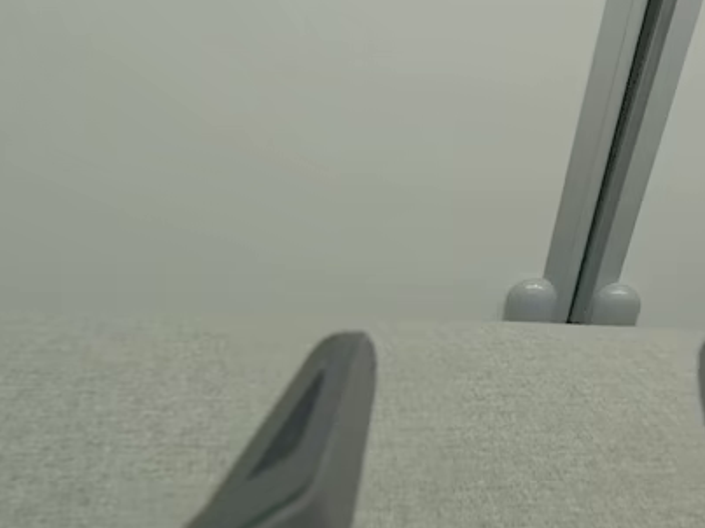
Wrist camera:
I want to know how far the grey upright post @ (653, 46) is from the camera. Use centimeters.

About 57.1 cm.

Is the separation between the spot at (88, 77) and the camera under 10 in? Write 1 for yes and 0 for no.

0

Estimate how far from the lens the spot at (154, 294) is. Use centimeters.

It's about 62.9 cm away.

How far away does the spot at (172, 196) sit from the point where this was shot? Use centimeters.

59.9 cm or so.

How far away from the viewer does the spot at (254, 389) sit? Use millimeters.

Around 299 mm.

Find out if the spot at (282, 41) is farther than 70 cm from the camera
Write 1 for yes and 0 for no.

0

